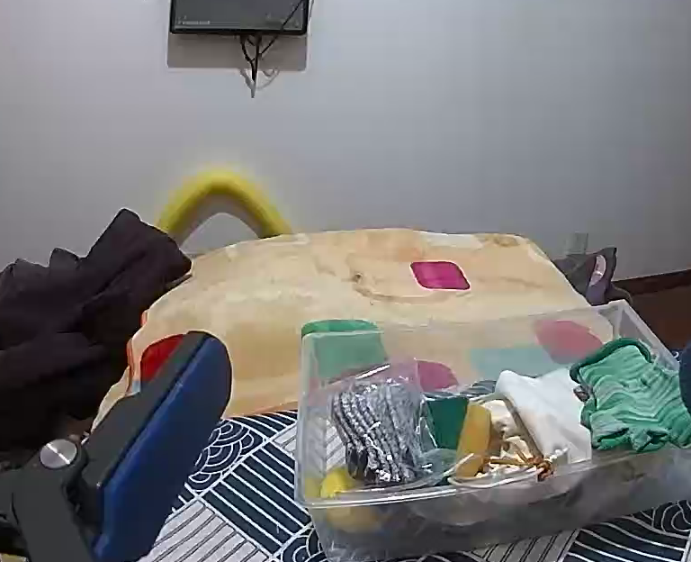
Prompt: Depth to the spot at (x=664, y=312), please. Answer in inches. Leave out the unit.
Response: 77.5

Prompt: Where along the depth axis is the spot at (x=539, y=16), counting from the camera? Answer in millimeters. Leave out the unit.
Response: 1584

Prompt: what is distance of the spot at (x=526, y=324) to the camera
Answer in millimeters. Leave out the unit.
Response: 417

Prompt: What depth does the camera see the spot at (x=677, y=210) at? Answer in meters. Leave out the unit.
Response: 2.000

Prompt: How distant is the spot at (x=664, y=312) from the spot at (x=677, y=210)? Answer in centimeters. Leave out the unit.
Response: 44.2

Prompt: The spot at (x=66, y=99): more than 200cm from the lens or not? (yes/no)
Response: No

